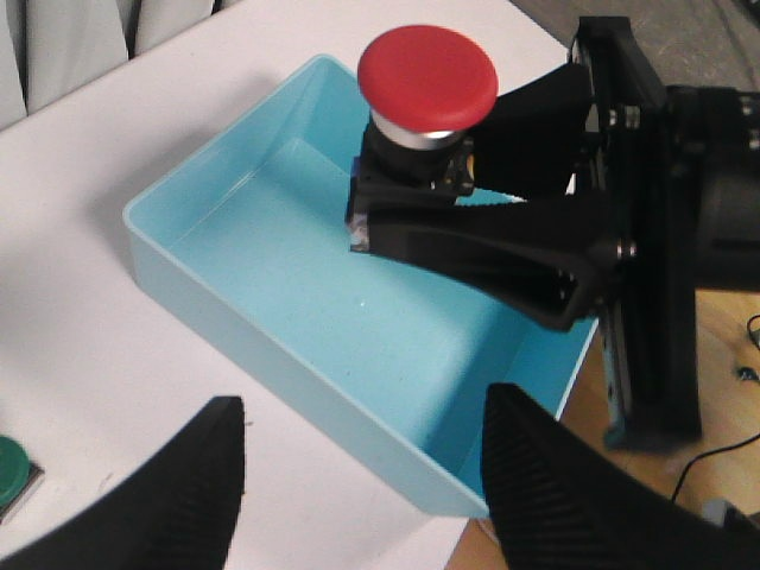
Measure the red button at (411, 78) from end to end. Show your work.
Real span ≈ 3.6 cm
Endpoints: (359, 78), (496, 78)
Span in the image = 496 - 359 = 137 px
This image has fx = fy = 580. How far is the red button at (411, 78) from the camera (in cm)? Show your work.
Depth = focal length * real span / span in the image = 580 * 3.6 / 137 = 15.2 cm
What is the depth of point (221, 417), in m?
0.097
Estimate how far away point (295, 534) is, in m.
0.408
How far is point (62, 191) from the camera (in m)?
0.452
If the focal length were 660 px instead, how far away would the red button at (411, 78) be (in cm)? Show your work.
Depth = focal length * real span / span in the image = 660 * 3.6 / 137 = 17.3 cm
